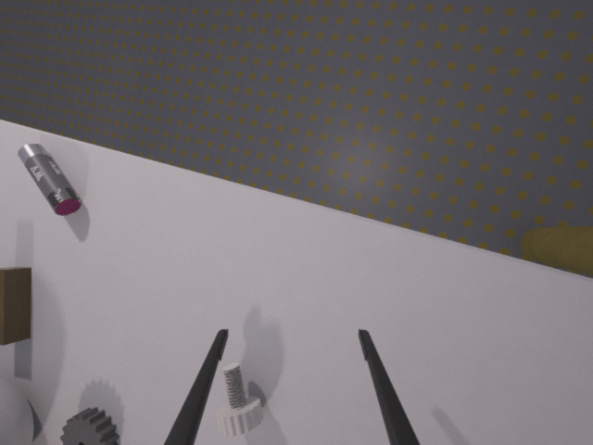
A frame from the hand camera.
Prompt: Can you tell how much farther the camera is from the point at (565, 20) than from the gear seen at (90, 429)?
Response: Around 0.621 m, I think.

Prompt: Distance of the battery seen at (49, 179) from the lens?
Response: It's roughly 0.283 m from the lens.

Prompt: Tell me how far it is between the gear seen at (90, 429) and the point at (303, 115).
Response: Somewhere around 1.033 m.

Prompt: Tell me: the block seen at (15, 304) or the bolt seen at (239, 406), which is nearer the camera?
Response: The bolt is closer to the camera.

Prompt: Give the depth of the point at (303, 115) relative to the camera.
Response: About 1.136 m.

Prompt: Depth order question: does the point at (515, 112) come after the point at (382, 236) going away from the camera? Answer yes or no.
Response: yes

